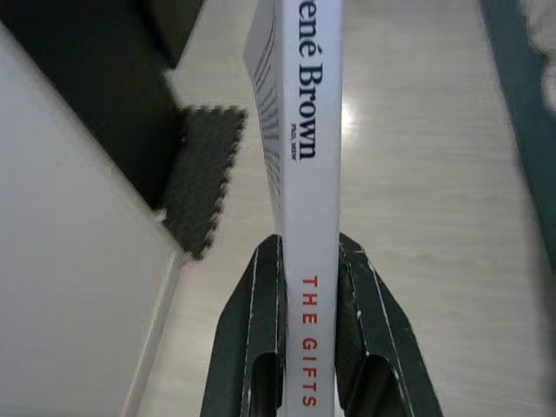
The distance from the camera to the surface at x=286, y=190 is 73 millimetres.
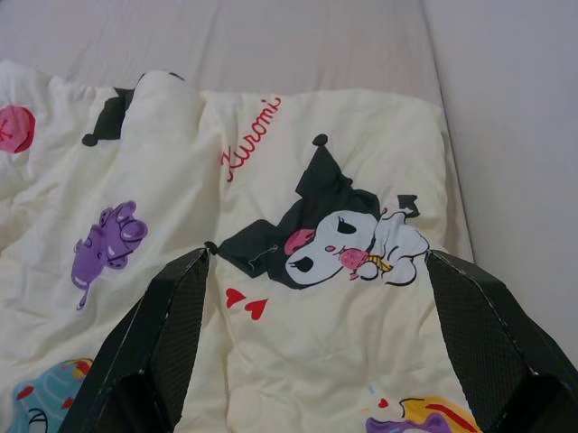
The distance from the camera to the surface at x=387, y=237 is 356 millimetres.
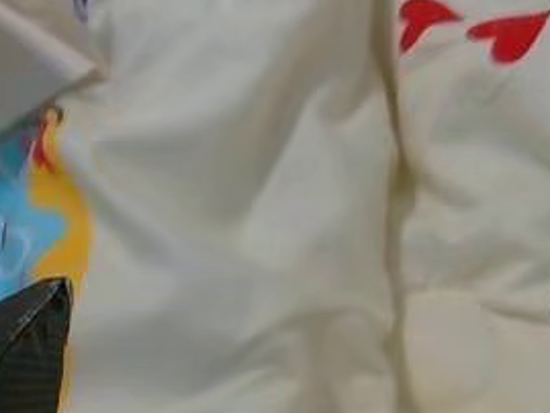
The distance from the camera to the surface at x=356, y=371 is 205 millimetres.
